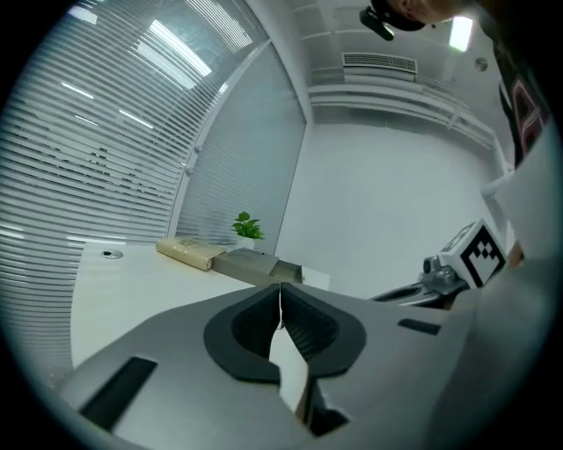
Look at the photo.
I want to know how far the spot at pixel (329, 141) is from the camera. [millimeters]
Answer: 1535 mm
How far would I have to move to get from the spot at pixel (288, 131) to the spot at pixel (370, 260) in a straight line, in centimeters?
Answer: 158.0 cm
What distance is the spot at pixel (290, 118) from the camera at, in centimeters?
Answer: 114.6 cm
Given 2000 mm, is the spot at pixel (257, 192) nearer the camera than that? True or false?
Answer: true
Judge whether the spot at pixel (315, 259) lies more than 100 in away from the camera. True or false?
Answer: false
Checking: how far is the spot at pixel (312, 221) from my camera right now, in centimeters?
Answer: 142.8 cm
